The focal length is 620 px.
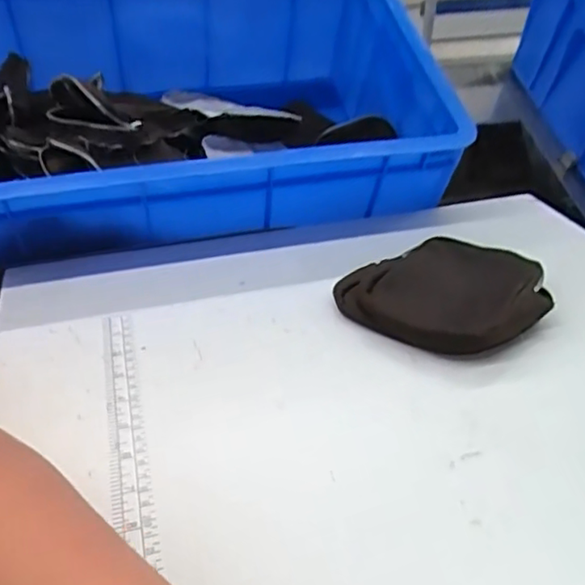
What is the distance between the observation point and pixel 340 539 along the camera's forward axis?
318mm

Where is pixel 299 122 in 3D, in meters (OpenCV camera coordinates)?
(0.008, -0.197, 0.720)

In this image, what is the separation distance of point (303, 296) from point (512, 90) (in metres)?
0.636

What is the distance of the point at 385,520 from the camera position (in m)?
0.324

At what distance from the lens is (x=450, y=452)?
14.07 inches

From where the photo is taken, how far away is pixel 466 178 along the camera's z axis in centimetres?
98.7

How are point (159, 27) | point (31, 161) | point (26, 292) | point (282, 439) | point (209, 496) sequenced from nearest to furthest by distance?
point (209, 496)
point (282, 439)
point (26, 292)
point (31, 161)
point (159, 27)

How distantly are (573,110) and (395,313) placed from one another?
58.5 cm

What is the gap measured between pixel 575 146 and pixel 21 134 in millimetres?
706

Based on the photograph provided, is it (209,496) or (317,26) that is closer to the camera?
(209,496)

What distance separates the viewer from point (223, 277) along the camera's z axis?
528mm

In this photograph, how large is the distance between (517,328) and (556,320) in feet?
0.166

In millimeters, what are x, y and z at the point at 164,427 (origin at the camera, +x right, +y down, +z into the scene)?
(-79, 83, 381)

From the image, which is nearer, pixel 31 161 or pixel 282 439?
pixel 282 439

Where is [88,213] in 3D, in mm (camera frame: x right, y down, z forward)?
(-176, -68, 535)

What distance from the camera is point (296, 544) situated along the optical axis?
12.41 inches

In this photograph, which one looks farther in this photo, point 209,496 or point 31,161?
point 31,161

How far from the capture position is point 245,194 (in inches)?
22.13

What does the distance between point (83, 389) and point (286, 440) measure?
0.143 metres

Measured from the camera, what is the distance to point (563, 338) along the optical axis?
45.4cm

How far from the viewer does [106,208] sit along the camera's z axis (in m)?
0.537

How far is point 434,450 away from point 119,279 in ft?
1.000

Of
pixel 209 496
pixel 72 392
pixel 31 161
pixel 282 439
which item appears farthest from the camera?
pixel 31 161
